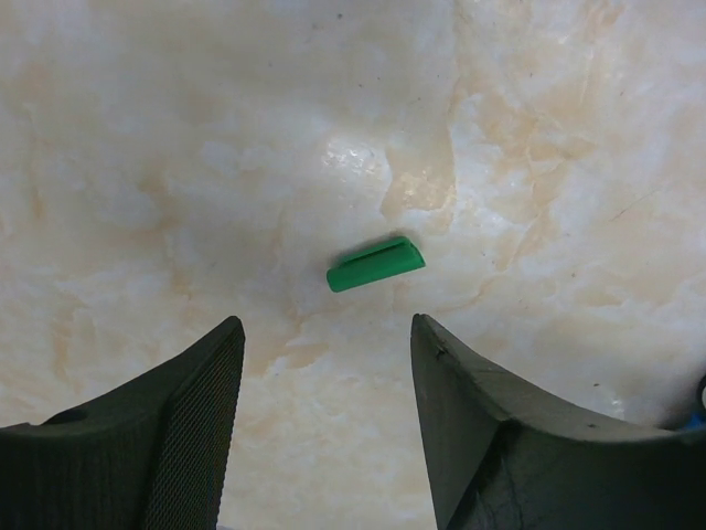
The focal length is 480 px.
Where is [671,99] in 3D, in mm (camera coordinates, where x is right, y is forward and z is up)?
(108, 167, 56)

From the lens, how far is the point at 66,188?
0.653 feet

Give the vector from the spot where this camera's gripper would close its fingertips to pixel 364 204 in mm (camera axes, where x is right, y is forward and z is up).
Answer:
(13, 48, 44)

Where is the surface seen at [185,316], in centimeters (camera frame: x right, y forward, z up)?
(-8.5, 23.8, -2.6)

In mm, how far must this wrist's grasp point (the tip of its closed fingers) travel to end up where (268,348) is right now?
108

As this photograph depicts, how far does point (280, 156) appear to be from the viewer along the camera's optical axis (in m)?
0.186

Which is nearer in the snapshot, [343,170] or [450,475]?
[450,475]

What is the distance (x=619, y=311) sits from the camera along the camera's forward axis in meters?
0.221

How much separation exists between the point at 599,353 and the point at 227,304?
7.19 inches

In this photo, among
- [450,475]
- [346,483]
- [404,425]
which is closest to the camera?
[450,475]

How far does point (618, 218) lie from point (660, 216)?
1.6cm

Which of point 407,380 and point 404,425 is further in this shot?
point 404,425

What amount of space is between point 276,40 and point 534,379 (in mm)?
200

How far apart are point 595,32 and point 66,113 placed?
0.192m

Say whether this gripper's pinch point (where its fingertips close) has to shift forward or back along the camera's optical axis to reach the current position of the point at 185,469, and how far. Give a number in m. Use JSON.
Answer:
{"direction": "back", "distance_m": 0.064}

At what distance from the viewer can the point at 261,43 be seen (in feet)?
0.533

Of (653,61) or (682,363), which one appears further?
(682,363)

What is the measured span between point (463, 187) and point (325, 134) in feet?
0.189

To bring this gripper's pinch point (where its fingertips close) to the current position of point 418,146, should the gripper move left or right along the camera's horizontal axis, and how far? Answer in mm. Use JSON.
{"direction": "right", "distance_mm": 32}

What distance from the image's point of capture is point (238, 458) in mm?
308

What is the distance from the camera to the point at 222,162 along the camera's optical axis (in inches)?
7.44

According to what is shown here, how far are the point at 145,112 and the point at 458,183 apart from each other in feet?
0.408

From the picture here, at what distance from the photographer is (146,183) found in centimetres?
19.6

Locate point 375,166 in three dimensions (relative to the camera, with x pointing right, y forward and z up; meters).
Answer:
(0.008, 0.186, 0.038)

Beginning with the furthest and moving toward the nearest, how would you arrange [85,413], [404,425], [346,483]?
[346,483] → [404,425] → [85,413]

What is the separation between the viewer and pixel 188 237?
0.211m

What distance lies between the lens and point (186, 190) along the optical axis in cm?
19.7
